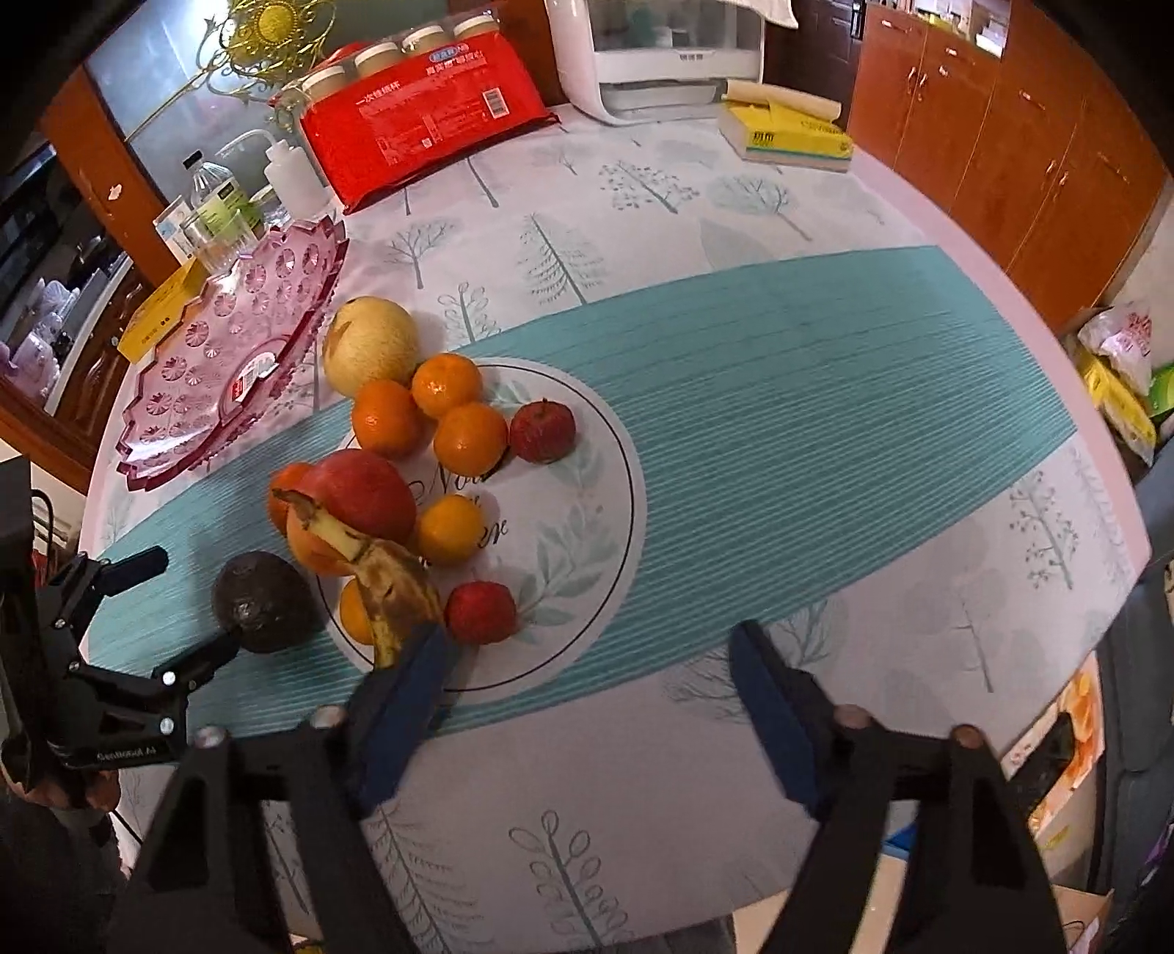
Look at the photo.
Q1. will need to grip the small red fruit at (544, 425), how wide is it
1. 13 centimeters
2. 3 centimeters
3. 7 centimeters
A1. 2

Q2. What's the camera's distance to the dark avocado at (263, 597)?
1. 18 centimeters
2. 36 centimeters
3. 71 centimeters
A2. 1

